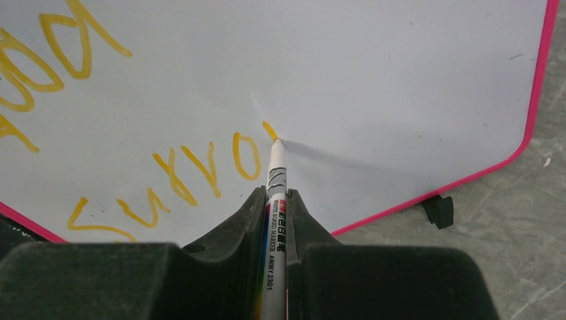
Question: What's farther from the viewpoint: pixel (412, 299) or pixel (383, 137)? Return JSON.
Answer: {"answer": "pixel (383, 137)"}

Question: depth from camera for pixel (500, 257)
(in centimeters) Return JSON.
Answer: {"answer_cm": 25.2}

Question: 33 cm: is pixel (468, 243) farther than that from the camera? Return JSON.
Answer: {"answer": false}

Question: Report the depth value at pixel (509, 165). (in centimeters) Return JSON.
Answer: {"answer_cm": 25.8}

